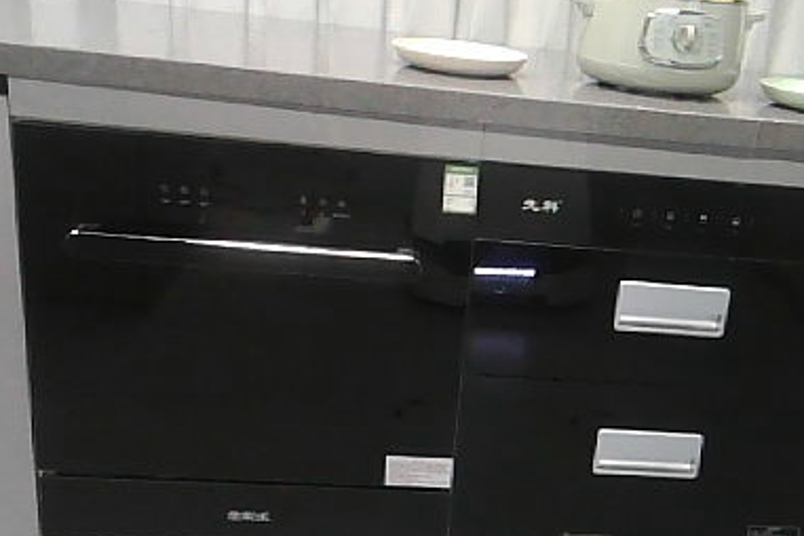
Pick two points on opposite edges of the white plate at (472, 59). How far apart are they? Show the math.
True span ≈ 17.6 cm
Endpoints: (394, 48), (519, 66)
Span in the image = √((519 − 394)² + (66 − 48)²) = 126 px
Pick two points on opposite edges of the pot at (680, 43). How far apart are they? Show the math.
True span ≈ 22.9 cm
Endpoints: (581, 34), (740, 50)
Span in the image = √((740 − 581)² + (50 − 34)²) = 160 px
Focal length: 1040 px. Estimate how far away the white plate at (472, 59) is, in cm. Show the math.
Depth = focal length × true span / span in the image = 1040 × 17.6 / 126 = 145.3 cm
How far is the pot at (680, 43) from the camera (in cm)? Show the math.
Depth = focal length × true span / span in the image = 1040 × 22.9 / 160 = 148.8 cm
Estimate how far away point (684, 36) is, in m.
1.438
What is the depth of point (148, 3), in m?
1.858
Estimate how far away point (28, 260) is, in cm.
136.7
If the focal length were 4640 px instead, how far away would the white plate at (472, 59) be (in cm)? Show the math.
Depth = focal length × true span / span in the image = 4640 × 17.6 / 126 = 648.1 cm
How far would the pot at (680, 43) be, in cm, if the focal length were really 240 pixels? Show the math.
Depth = focal length × true span / span in the image = 240 × 22.9 / 160 = 34.4 cm
